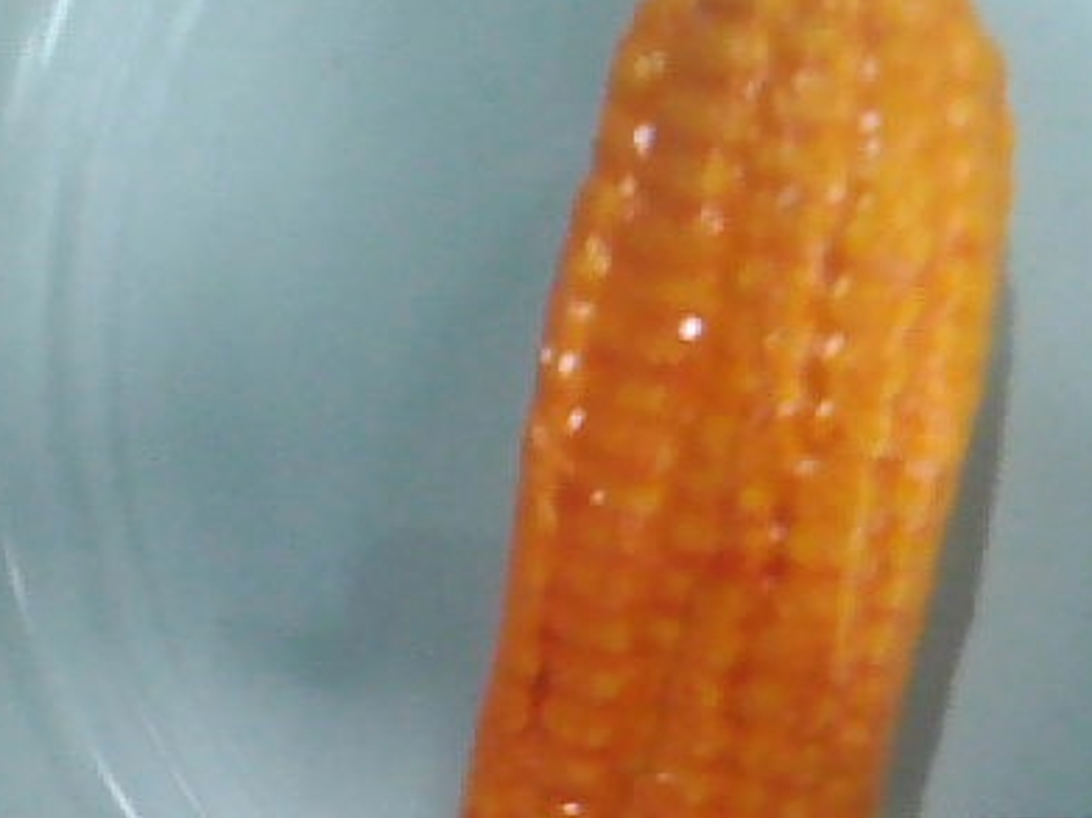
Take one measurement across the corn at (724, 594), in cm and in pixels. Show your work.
Real size ≈ 3.6 cm
Opposite edges: (516, 555), (919, 632)
Size in the image = √((919 - 516)² + (632 - 555)²) = 410 px
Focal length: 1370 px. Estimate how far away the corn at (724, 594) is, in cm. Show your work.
Depth = focal length · real size / size in the image = 1370 · 3.6 / 410 = 12.0 cm
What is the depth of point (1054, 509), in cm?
14.5
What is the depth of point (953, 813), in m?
0.150
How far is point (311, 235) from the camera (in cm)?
15.9
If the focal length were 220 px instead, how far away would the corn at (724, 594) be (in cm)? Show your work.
Depth = focal length · real size / size in the image = 220 · 3.6 / 410 = 1.9 cm
